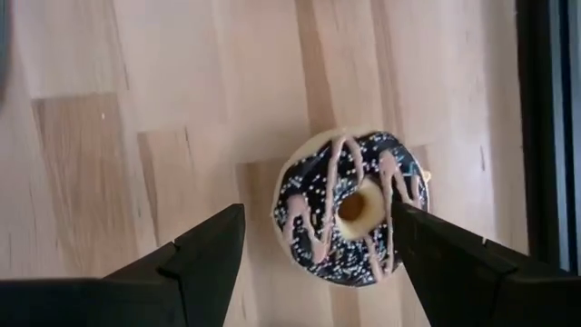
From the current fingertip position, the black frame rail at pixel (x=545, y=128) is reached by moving 5.6 in to the right, 0.5 in up and 3.2 in forward.
